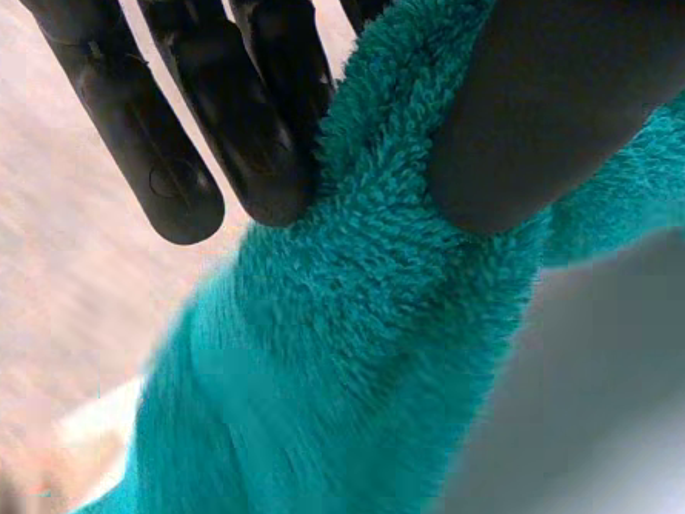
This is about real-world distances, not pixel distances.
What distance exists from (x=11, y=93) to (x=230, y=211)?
24.5cm

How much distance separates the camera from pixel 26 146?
1.947 feet

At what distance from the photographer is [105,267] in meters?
0.629

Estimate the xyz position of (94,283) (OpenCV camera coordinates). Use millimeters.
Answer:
(-256, 28, 627)

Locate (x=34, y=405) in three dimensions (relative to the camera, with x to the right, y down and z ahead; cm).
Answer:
(-31.0, 15.0, 61.5)

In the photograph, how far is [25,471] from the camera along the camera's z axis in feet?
1.265

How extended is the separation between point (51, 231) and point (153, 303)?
0.125m

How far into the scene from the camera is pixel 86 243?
621 millimetres

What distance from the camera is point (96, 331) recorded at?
0.630 meters

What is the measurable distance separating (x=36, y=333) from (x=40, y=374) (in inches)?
1.68

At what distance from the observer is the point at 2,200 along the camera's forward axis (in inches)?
23.20

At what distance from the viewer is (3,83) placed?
1.909 ft

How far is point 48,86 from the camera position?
0.596 metres

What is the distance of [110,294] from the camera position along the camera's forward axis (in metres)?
0.633

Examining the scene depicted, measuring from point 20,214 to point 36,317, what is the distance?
104 mm

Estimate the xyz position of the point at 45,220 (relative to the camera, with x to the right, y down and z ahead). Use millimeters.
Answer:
(-298, -36, 605)
